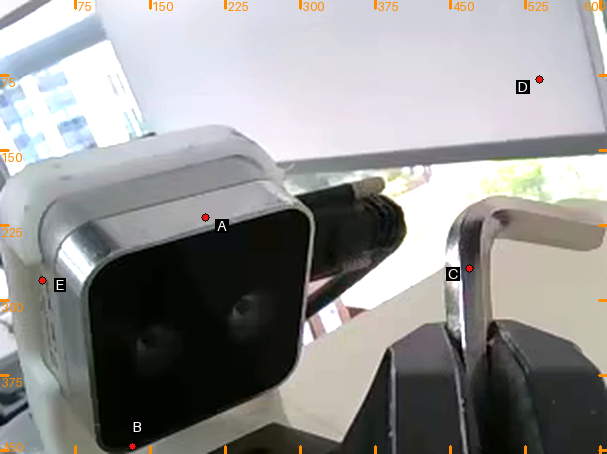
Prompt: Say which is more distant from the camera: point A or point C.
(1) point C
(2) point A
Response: 2

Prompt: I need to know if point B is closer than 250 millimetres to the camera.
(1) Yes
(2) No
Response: 1

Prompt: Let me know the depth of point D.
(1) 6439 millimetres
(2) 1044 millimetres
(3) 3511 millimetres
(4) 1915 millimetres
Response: 2

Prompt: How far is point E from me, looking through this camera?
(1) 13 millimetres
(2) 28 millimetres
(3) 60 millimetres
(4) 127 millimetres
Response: 4

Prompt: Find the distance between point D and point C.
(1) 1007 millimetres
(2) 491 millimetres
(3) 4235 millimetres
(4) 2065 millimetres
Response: 1

